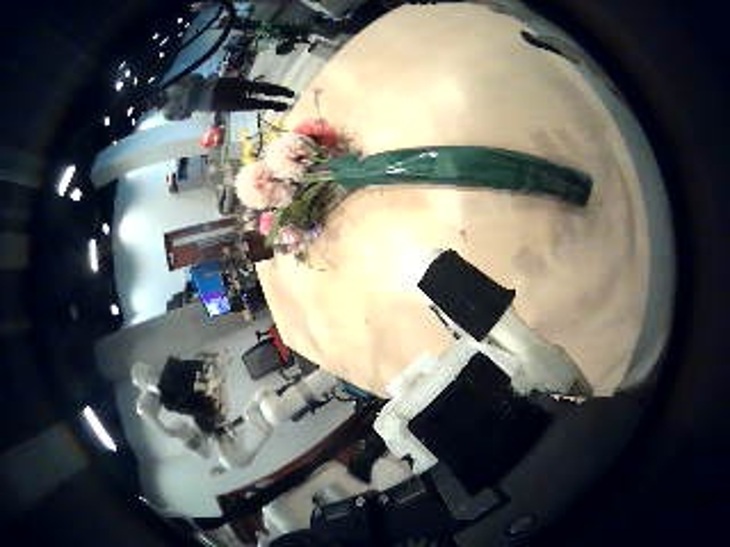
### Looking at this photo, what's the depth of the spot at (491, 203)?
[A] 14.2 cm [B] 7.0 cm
A

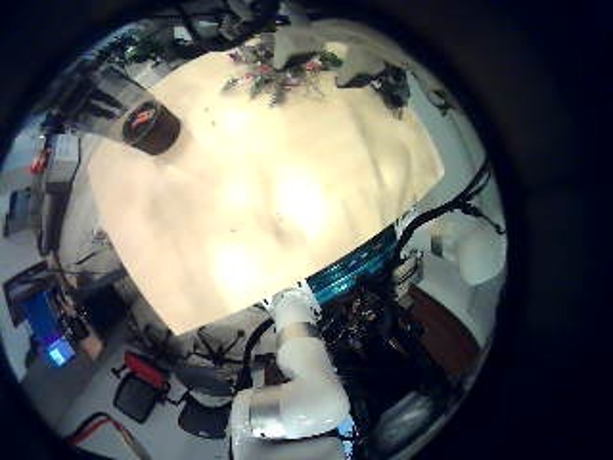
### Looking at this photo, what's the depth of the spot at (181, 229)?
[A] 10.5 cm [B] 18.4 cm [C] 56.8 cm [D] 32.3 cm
D

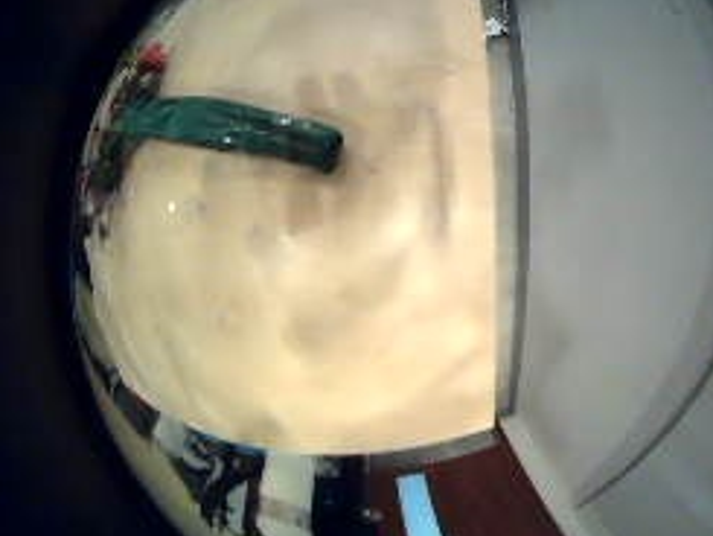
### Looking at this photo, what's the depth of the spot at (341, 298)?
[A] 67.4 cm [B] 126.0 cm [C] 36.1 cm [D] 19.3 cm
D

